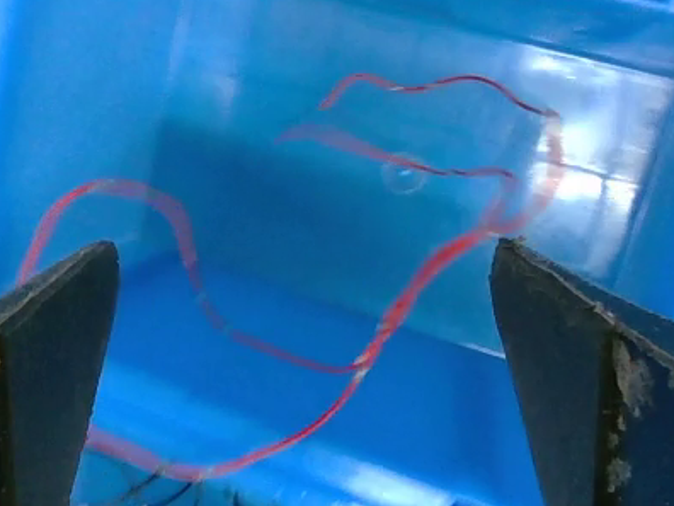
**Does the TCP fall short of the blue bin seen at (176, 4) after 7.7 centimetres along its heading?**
yes

